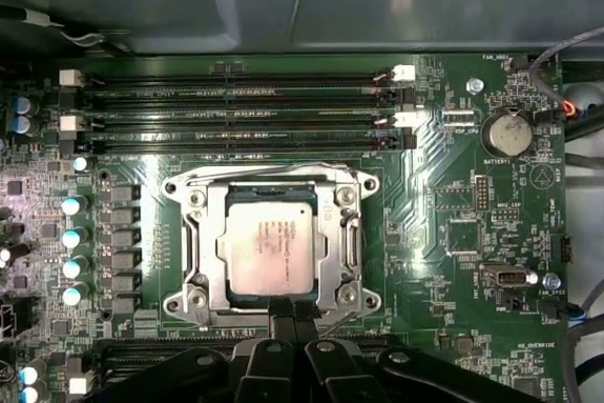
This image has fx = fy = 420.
the round coin battery seen at (506, 135) width, estimated: 2.3 cm.
Distance (the cpu cover seen at (200, 256), the round coin battery seen at (506, 135)): 15.4 cm.
depth of the round coin battery seen at (506, 135): 19.3 cm.
